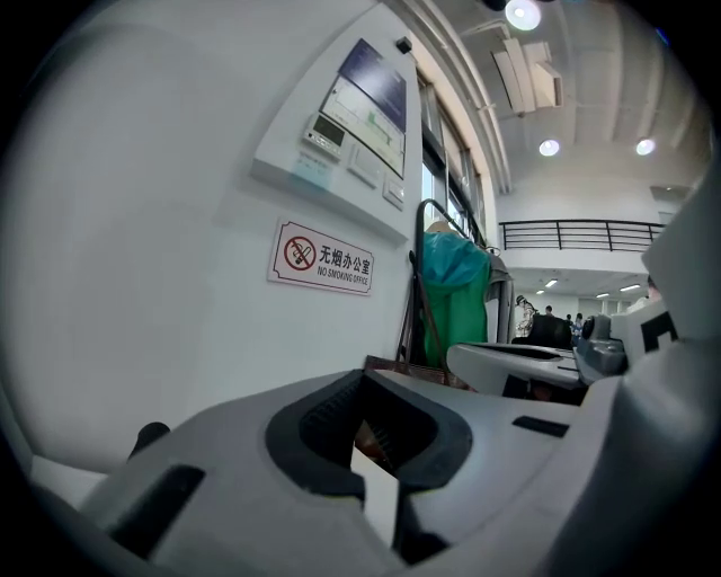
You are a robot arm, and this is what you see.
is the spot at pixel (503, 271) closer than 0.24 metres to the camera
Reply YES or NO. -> NO
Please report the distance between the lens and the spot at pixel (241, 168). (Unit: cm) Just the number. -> 21.9
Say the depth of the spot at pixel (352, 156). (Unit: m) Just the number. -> 0.314
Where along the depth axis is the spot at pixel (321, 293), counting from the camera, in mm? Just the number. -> 343
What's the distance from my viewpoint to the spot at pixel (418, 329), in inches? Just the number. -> 19.7
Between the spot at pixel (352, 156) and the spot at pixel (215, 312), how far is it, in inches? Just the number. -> 15.5
